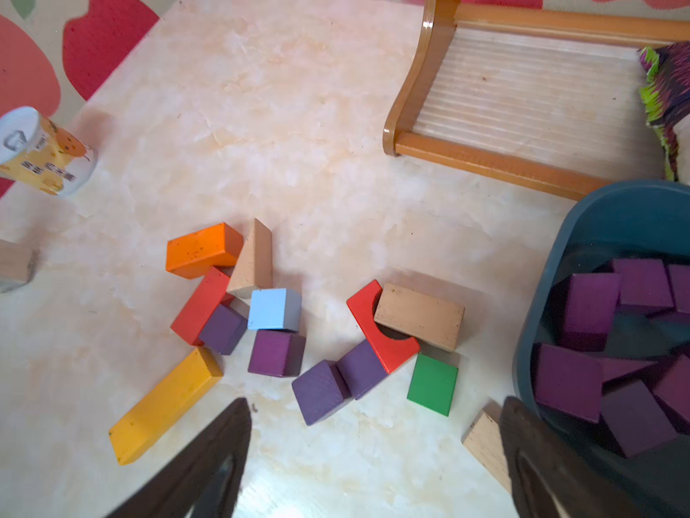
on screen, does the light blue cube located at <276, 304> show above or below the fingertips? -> Above
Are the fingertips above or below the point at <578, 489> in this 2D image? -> Above
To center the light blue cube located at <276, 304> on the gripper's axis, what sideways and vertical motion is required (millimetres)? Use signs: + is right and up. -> -77, -51
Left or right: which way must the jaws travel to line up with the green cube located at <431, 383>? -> right
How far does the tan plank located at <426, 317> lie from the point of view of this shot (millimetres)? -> 205
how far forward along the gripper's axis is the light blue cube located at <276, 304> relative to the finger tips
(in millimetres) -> 124
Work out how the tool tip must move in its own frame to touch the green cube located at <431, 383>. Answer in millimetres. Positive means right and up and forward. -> 41, -81, 80
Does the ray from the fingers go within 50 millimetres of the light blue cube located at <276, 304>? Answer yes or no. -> No
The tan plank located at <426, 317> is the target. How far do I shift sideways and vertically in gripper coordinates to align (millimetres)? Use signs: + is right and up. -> 37, -44
